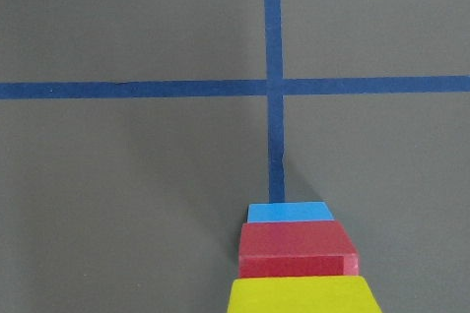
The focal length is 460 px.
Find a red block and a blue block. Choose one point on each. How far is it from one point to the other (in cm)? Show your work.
Red block: pixel (276, 249), depth ≈ 20.4 cm
Blue block: pixel (276, 211), depth ≈ 27.1 cm
Difference across the image ≈ 0.4 cm
Depth difference = 27.1 − 20.4 = 6.7 cm
Distance = √(difference across the image² + depth difference²) = √(0.4² + 6.7²) = 6.7 cm
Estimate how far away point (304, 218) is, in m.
0.257
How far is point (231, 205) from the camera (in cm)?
28.7
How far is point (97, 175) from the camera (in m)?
0.284
